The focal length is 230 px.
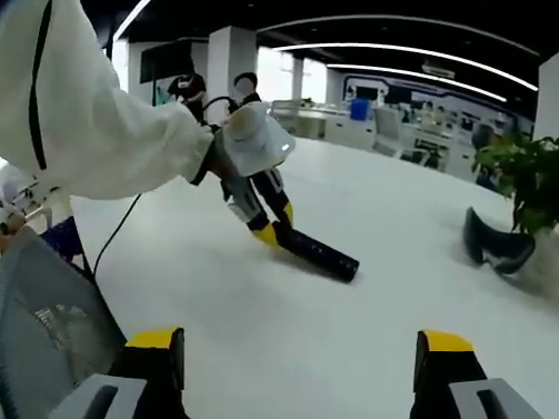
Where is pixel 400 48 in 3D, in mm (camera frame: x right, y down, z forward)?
(2293, -3246, 3363)

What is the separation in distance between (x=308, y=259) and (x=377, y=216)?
0.235 metres

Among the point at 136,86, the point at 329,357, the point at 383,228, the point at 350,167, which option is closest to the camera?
the point at 329,357

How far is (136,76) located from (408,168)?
4328 mm

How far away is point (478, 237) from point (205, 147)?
480 mm

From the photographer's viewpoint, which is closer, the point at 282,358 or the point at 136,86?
the point at 282,358

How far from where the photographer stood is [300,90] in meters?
5.382

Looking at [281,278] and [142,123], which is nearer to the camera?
[142,123]

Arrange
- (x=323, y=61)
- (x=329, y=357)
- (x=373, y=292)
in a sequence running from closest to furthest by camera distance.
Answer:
(x=329, y=357)
(x=373, y=292)
(x=323, y=61)

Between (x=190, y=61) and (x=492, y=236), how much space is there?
7.166ft

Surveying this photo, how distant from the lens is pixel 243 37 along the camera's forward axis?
328.9 cm

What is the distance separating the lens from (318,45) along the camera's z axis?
4.149 metres

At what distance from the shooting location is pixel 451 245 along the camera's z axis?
378mm

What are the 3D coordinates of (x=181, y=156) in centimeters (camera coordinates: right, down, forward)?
(-11.6, -6.3, 25.5)

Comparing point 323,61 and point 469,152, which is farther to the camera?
point 323,61

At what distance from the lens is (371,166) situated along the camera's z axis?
0.845 m

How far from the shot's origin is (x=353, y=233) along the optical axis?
0.418m

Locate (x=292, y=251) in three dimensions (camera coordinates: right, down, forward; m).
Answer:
(0.019, 0.062, 0.341)

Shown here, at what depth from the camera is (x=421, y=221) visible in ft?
1.516

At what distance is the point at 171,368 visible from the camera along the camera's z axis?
2.68 inches

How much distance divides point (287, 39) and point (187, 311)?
17.384 feet

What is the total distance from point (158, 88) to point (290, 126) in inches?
67.28

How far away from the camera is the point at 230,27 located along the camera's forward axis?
301.7cm
